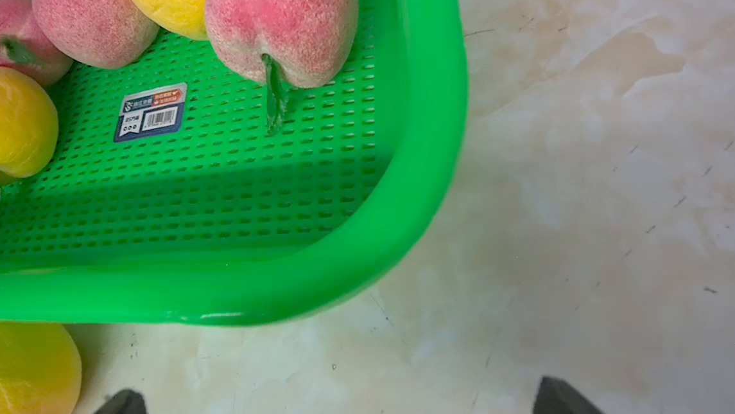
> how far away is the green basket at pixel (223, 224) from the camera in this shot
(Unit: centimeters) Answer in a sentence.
Relative to the camera, the green basket sits at a depth of 24.4 cm.
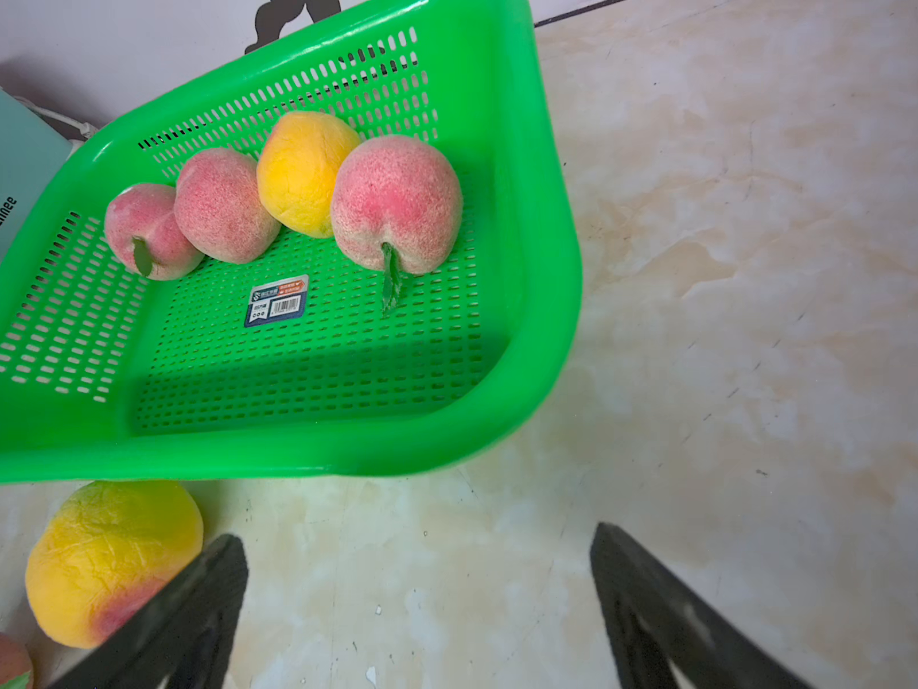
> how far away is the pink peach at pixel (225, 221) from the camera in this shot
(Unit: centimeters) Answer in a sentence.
Relative to the camera, the pink peach at pixel (225, 221) sits at a depth of 27.6 cm.
